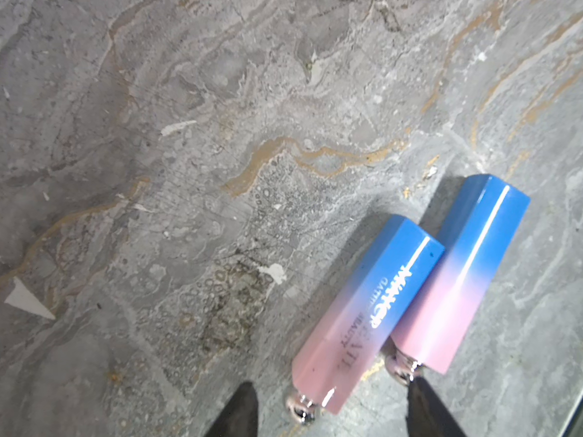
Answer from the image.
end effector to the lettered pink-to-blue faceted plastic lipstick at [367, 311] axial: 1.1 in
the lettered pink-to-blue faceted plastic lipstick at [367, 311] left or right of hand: right
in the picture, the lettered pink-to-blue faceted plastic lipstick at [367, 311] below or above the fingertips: above
